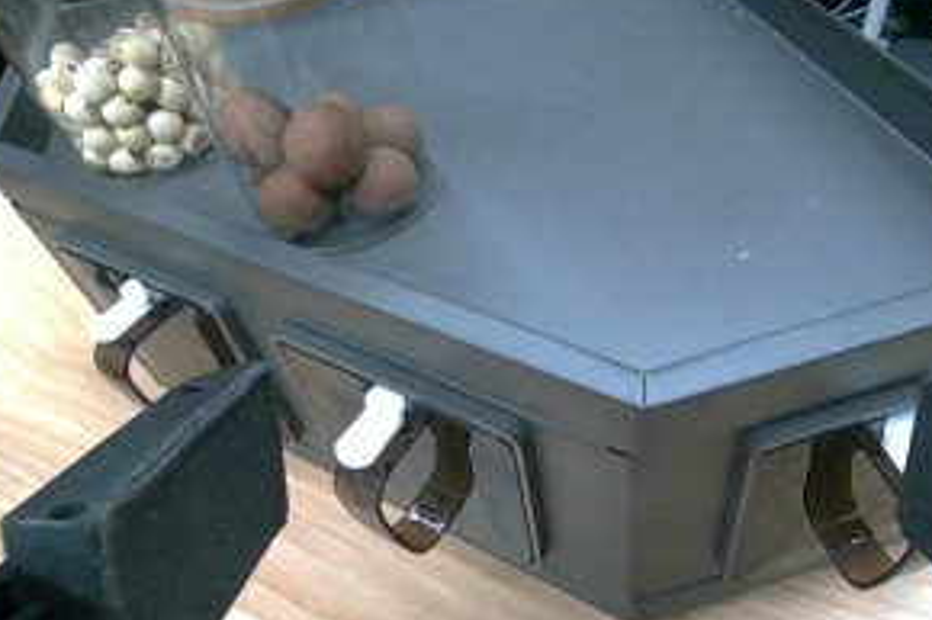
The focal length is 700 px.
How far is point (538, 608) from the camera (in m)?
0.258
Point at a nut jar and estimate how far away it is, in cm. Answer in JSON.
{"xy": [287, 27], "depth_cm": 16.4}
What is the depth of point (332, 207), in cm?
20.4
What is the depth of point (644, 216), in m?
0.209
